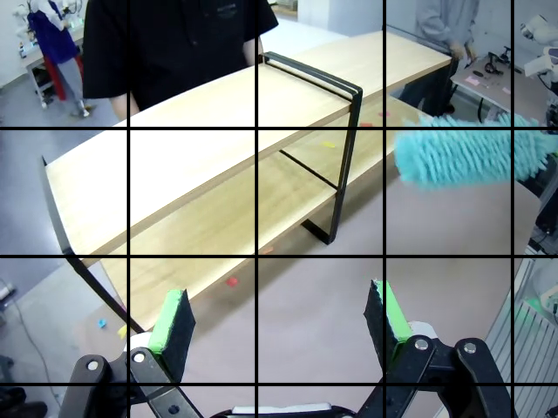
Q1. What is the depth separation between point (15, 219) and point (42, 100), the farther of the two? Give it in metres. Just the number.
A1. 1.09

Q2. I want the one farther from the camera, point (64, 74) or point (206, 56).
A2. point (64, 74)

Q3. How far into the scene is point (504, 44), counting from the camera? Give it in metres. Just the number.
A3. 2.20

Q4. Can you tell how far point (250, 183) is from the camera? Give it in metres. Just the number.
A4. 0.57

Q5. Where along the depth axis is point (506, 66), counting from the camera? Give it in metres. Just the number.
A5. 2.00

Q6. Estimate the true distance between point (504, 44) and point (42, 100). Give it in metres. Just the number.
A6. 5.13

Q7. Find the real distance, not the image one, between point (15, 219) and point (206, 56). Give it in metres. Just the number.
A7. 2.18

